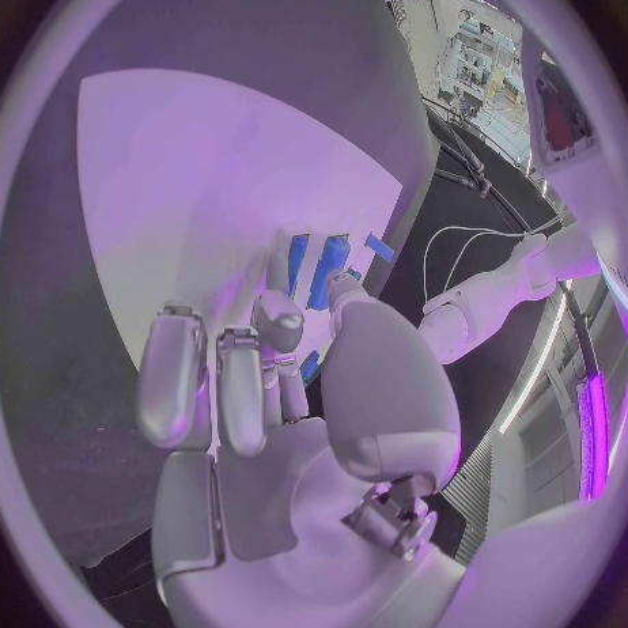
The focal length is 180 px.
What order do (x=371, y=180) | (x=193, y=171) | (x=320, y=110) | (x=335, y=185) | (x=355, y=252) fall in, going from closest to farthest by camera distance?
(x=193, y=171) → (x=320, y=110) → (x=335, y=185) → (x=371, y=180) → (x=355, y=252)

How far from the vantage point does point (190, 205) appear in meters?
0.069

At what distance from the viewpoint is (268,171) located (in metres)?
0.093

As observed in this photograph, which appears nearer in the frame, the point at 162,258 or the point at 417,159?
the point at 162,258

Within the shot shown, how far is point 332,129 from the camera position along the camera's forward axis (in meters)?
0.111

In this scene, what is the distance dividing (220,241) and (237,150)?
0.134 ft

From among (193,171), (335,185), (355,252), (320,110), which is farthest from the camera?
(355,252)

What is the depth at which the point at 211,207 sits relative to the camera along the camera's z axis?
78 mm

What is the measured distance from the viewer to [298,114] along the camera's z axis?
0.086m

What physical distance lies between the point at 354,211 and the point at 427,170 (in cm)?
41.8

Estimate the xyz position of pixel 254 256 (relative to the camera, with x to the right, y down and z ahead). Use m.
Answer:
(-0.040, -0.032, 0.119)

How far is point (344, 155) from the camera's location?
0.136 meters

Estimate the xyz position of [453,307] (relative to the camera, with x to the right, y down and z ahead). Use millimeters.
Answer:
(271, -9, 298)

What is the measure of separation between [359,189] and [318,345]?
0.813 ft

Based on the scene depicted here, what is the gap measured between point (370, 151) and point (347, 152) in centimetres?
4.7

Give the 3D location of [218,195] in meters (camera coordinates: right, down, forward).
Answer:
(-0.048, -0.048, 0.078)

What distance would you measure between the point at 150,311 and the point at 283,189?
0.325 feet

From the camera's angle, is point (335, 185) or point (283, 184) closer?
point (283, 184)

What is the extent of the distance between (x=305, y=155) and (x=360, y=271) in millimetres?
233

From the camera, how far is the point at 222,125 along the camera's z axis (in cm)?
6.0

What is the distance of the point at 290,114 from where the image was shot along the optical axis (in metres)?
0.082

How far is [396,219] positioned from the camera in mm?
359

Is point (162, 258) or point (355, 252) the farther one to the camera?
point (355, 252)
